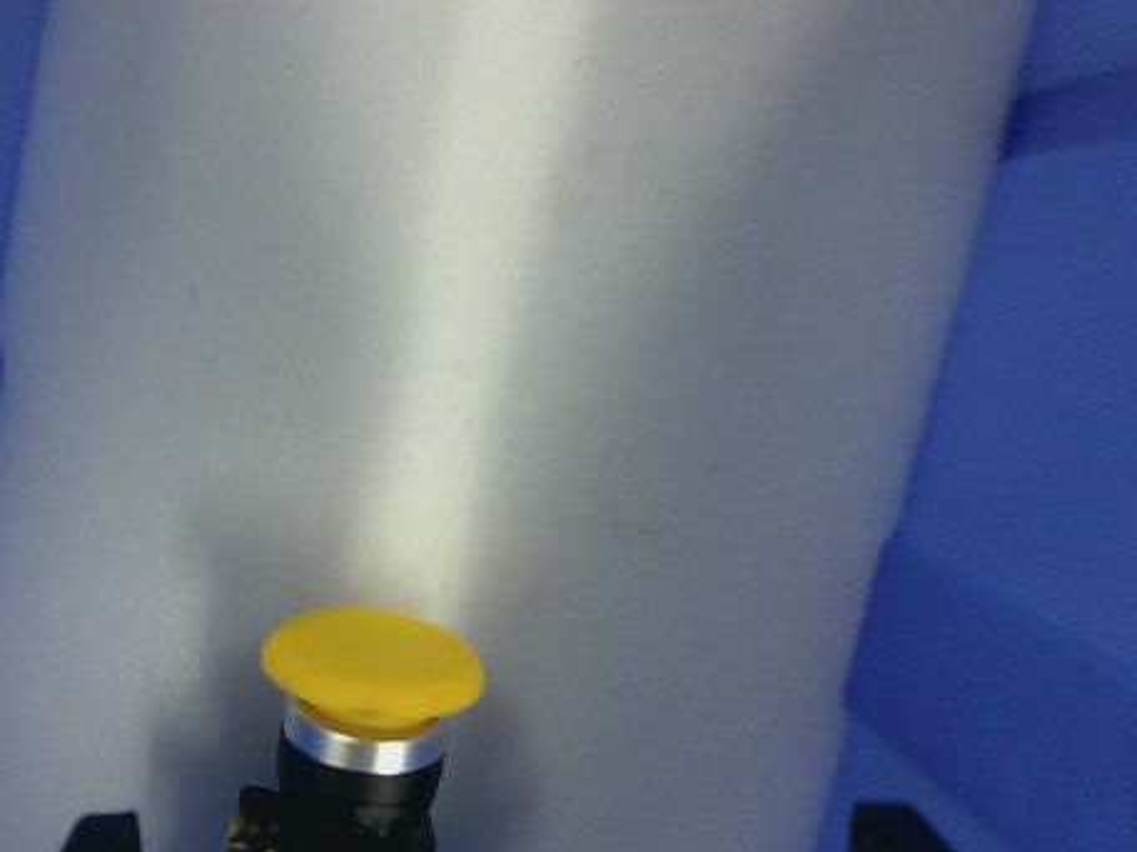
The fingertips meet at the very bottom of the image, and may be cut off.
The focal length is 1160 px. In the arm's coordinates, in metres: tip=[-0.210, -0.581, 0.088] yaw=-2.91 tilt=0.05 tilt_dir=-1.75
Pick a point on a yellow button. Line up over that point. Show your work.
Yellow button: at (380, 673)
Going straight down, the gripper lands at: (468, 735)
Gap right in the image ~ -0.015 m
Gap up in the image ~ 0.012 m
Image right, in the arm's axes = (cos(yaw), sin(yaw)) = (cos(-2.91), sin(-2.91)) = (-0.973, -0.230)
Image up, in the arm's axes = (-sin(yaw), cos(yaw)) = (0.230, -0.973)
Move = gap right * image right + gap up * image up = -0.015 * (-0.973, -0.230) + 0.012 * (0.230, -0.973) = (0.017, -0.008) m
Goal = tip + move = (-0.210, -0.581) + (0.017, -0.008) = (-0.193, -0.589) m
Distance to move = sqrt(0.017**2 + (-0.008)**2) = 0.019 m
Lined up before moving (within 0.02 m)? 0.019 < 0.02, so yes
